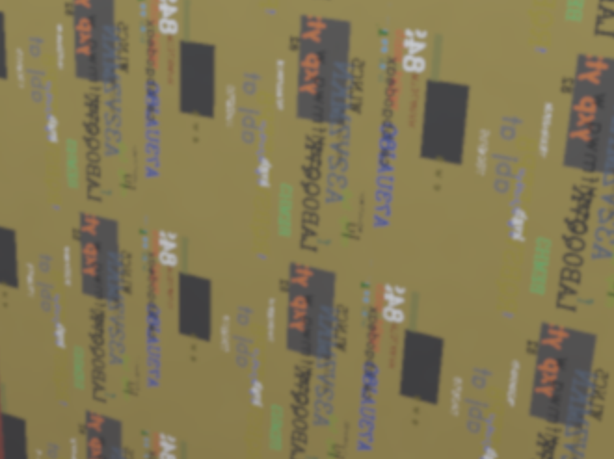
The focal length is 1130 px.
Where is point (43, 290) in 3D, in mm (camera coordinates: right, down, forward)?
(-67, 16, 287)

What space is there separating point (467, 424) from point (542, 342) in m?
0.027

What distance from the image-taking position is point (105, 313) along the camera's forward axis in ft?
0.922

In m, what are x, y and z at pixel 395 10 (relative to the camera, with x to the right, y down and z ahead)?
(0.017, -0.043, 0.221)

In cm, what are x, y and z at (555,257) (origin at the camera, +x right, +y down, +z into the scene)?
(4.9, 0.5, 22.7)

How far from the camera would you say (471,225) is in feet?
0.759

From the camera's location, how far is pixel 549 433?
24.2 cm

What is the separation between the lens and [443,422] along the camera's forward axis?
9.90 inches

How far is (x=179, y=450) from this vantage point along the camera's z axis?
0.942 ft

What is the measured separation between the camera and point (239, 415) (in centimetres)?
27.5

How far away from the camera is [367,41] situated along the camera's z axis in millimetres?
226

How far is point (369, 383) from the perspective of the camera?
256mm

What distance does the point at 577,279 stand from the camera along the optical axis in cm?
22.6
